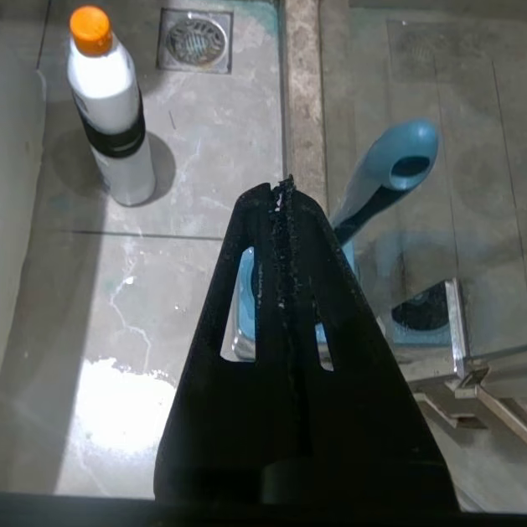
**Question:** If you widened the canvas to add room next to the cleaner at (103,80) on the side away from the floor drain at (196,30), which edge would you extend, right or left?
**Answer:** left

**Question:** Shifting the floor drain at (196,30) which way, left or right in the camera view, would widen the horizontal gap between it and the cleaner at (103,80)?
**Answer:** right

